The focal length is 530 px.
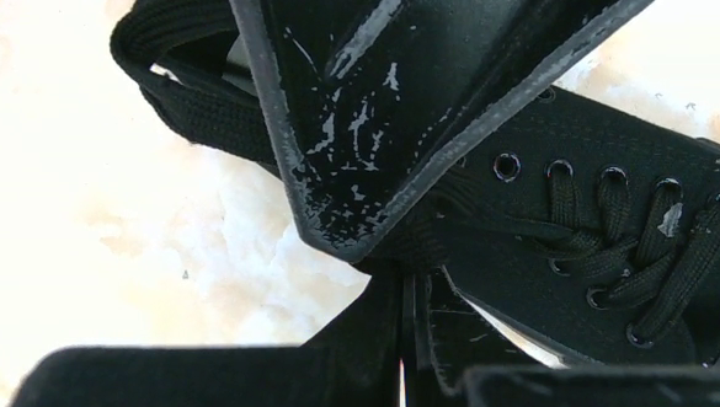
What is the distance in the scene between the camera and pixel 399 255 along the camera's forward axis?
5.10 inches

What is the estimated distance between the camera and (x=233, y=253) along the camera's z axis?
0.792 feet

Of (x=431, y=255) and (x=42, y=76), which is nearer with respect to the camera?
(x=431, y=255)

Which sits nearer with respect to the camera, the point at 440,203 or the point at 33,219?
the point at 440,203

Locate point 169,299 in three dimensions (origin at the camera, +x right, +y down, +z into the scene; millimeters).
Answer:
(-86, 44, 253)

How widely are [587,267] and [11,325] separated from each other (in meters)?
0.274

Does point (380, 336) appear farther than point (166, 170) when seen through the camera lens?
No

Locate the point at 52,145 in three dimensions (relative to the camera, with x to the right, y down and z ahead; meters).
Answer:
(-0.143, -0.027, 0.262)

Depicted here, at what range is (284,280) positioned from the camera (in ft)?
0.773

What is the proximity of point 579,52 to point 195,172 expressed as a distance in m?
0.202

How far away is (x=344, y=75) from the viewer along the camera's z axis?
78 millimetres

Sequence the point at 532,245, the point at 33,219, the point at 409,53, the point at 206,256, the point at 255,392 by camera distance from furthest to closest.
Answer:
the point at 33,219 > the point at 206,256 > the point at 532,245 > the point at 409,53 > the point at 255,392

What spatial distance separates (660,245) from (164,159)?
203 millimetres

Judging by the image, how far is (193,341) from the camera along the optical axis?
252 mm

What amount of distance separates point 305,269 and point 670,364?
0.467 ft

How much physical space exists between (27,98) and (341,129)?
23.9 cm

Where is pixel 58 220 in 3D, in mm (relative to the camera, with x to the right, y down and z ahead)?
(-142, 8, 266)

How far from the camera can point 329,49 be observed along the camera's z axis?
7.6 centimetres

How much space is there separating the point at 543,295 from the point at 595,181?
0.043m

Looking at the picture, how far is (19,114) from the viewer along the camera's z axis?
10.46 inches

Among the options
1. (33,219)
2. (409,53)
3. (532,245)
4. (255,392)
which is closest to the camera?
(255,392)

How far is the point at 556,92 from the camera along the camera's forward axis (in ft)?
0.524

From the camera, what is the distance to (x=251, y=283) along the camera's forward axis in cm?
24.0
